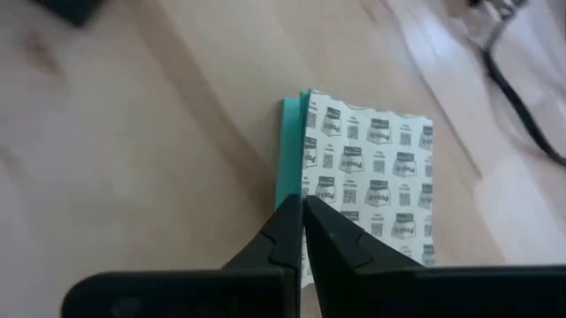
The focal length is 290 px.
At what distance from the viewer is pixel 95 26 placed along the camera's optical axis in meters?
0.112

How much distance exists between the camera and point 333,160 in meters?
0.123

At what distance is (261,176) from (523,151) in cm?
15.6

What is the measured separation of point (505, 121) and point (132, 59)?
196 mm

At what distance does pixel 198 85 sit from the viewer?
4.76 inches

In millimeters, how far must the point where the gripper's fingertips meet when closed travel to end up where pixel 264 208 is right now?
24

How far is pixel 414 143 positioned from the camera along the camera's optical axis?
0.140 m

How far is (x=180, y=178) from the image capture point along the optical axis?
116 millimetres

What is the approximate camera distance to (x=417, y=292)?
0.124ft

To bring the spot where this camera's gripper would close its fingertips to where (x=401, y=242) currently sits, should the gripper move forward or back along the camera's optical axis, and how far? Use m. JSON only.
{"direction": "forward", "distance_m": 0.025}

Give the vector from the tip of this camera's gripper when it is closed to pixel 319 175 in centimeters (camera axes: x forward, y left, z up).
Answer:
(1.1, -0.5, 1.1)

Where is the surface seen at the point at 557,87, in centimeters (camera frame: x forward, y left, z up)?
(17.5, -17.0, 4.2)

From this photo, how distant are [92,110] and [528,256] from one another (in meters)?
0.232

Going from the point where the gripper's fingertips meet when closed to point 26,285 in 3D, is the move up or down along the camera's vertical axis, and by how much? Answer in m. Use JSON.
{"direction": "down", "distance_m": 0.027}

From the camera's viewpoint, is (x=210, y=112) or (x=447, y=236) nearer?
(x=210, y=112)

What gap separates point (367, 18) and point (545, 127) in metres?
0.129

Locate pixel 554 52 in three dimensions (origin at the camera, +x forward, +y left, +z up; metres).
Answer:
(0.176, -0.169, 0.064)

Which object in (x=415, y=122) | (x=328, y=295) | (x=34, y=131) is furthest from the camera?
(x=415, y=122)

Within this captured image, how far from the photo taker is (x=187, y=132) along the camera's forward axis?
118 mm

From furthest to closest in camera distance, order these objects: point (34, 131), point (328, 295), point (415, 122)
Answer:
1. point (415, 122)
2. point (34, 131)
3. point (328, 295)

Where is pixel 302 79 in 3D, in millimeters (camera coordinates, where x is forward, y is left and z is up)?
(133, -10, 36)

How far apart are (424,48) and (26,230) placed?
194mm

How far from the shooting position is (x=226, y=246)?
11.9 centimetres

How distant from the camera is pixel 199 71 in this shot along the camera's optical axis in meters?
0.121

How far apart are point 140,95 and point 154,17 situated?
0.111 ft

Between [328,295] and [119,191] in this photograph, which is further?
[119,191]

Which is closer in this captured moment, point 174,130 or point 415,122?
point 174,130
